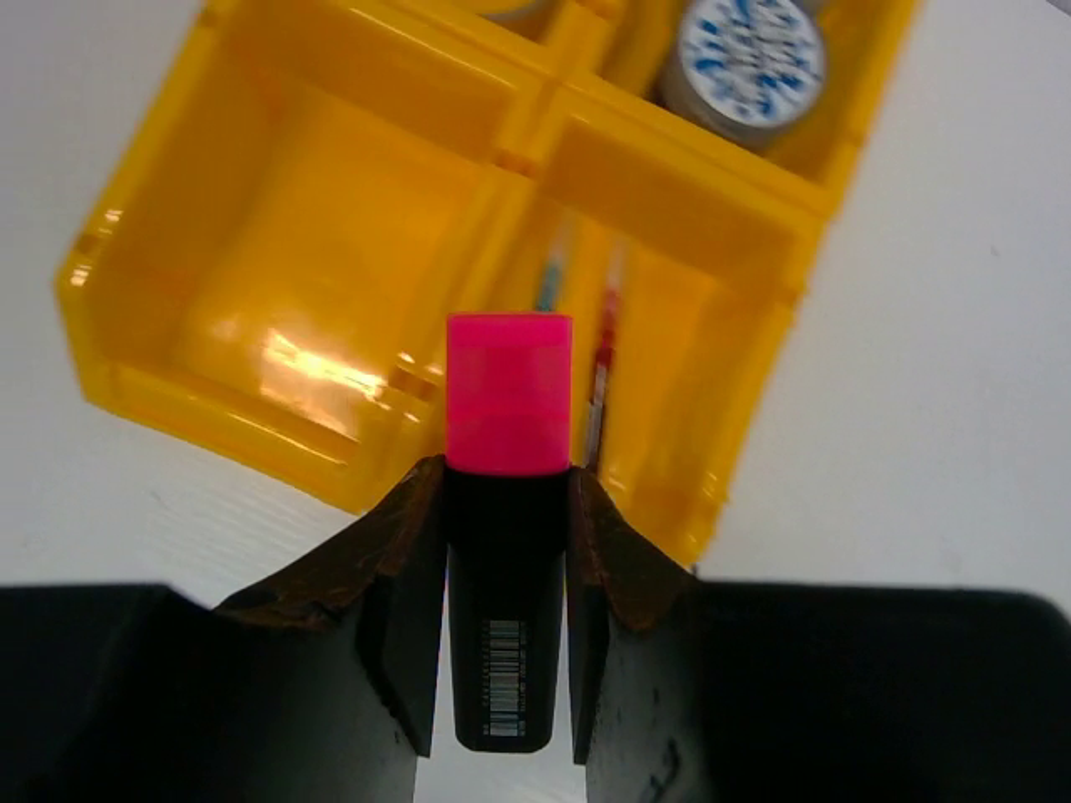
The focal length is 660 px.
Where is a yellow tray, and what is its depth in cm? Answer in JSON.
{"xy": [352, 171], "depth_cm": 30.3}
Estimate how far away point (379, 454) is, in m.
0.243
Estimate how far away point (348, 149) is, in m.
0.303
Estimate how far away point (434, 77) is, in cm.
25.1
